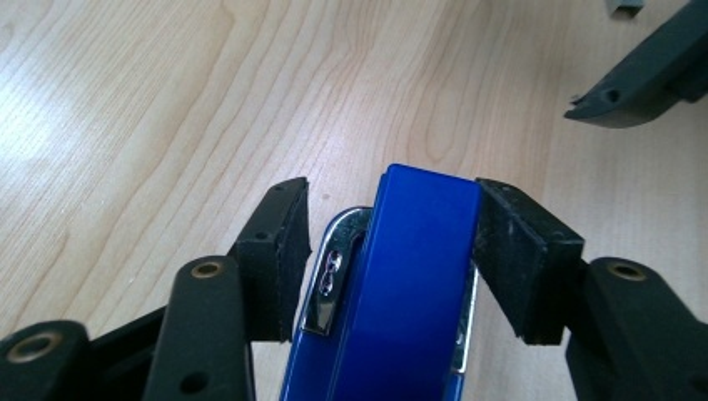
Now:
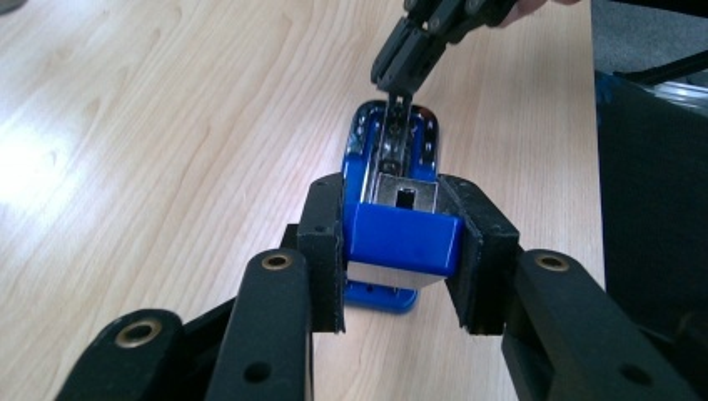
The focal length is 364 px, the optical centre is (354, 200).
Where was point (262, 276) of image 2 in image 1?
on the gripper
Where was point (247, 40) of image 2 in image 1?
[157, 54]
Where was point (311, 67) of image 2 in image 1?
[256, 114]
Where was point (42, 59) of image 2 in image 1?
out of view
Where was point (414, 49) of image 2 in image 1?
moved
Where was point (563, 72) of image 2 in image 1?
[689, 143]
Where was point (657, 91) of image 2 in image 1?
out of view
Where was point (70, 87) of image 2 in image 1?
out of view
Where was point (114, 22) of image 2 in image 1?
out of view
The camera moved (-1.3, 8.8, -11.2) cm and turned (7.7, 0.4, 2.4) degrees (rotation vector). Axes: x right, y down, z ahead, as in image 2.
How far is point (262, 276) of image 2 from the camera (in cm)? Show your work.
Same point in image 1: it moves with the camera, so can't triangulate
Depth ≈ 6.8 cm
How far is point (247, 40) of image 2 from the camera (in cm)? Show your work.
Same point in image 1: (157, 54)
Lens distortion: small
Without the rotation = (157, 54) rotated by (-7.7, -0.4, -2.4) degrees = (157, 116)
Disparity in x = 157 - 247 = -90 px
Pixels from centre = 157 - 354 = -197 px
Depth = (focal length · move right - pixels from centre · move ahead) / disparity = (364 · (-1.3) - (-197) · (-11.2)) / (-90) = (-473.2 - 2206.4) / (-90) = -2679.6 / (-90) = 29.8 cm
